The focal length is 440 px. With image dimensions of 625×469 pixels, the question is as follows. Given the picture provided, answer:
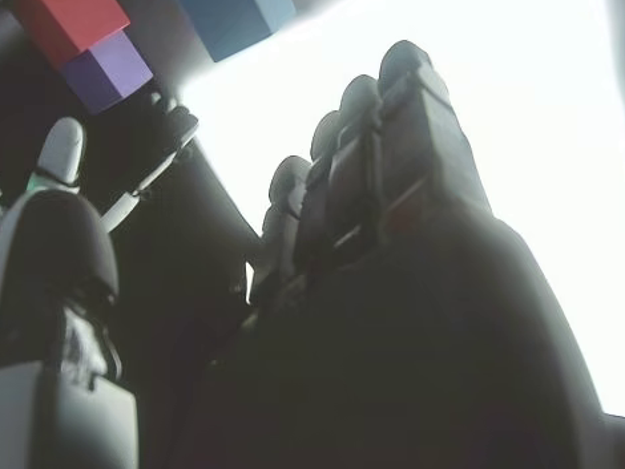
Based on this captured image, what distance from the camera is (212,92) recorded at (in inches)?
24.98

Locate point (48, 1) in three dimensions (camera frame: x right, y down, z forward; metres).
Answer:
(-0.223, -0.197, 0.364)

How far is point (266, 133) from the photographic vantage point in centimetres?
64.6

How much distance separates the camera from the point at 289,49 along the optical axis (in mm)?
535

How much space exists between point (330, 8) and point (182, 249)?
53.4 centimetres

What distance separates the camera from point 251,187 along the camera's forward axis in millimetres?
746

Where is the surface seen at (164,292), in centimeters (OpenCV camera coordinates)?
(-29.0, 11.4, 85.4)

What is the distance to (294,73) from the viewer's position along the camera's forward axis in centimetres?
55.8

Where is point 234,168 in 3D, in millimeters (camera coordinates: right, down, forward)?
(-130, -111, 728)

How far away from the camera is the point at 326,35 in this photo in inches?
19.86

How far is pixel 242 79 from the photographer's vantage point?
59.6cm

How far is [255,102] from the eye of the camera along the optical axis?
615 millimetres

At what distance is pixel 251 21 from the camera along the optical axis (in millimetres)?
285
